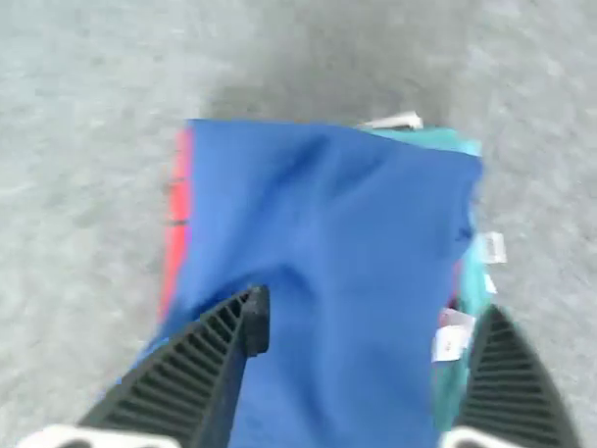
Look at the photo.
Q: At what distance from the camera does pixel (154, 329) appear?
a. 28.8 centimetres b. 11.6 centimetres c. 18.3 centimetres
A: a.
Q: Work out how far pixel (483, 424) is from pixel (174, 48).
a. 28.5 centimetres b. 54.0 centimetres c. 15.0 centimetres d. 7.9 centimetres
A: a.
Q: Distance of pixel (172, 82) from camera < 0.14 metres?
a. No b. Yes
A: a.
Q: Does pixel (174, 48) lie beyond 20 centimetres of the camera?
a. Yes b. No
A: a.
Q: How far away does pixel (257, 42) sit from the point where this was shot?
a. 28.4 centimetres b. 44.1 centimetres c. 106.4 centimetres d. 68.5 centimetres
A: a.
